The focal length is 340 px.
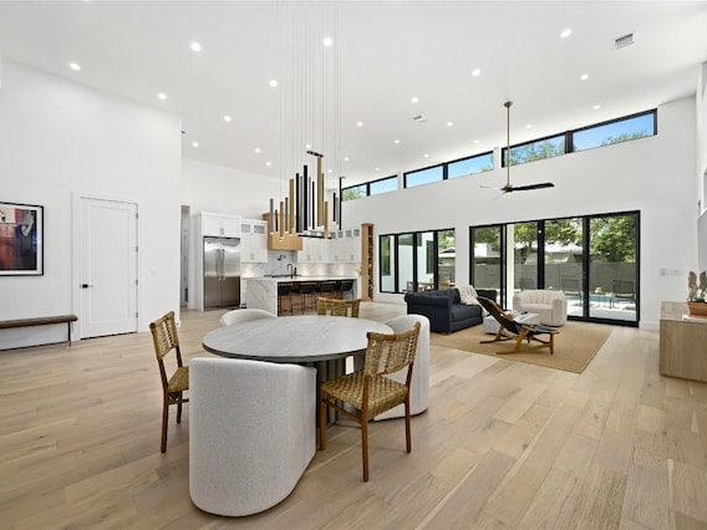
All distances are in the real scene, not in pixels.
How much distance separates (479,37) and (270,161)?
6.53 m

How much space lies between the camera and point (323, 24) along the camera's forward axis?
4098mm

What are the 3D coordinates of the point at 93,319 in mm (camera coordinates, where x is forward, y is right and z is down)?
(5642, -4287, 895)

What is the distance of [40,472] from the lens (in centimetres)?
211

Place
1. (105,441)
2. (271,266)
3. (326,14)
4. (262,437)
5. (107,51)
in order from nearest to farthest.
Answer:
(262,437) → (105,441) → (326,14) → (107,51) → (271,266)

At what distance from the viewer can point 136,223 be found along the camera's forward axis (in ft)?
20.0

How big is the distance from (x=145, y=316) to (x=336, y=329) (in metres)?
5.07

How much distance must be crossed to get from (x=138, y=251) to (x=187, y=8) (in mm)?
4036

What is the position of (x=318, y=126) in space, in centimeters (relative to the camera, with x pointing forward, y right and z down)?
(699, -73, -287)

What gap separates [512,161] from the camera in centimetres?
825

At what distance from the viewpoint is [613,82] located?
17.8 feet

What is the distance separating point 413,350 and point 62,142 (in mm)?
6380

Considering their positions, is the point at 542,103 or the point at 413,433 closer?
the point at 413,433

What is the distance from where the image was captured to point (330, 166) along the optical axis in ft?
31.7

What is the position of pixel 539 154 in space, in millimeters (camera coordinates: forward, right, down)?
(7909, 4390, -2596)

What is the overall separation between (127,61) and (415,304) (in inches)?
237

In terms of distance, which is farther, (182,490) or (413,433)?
(413,433)

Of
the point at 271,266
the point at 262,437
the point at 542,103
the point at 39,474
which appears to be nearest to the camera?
the point at 262,437

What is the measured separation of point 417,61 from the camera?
4844 mm

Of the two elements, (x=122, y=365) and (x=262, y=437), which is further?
(x=122, y=365)

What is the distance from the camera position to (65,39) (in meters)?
4.47

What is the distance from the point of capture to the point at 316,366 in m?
2.53

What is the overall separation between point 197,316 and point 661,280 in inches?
377
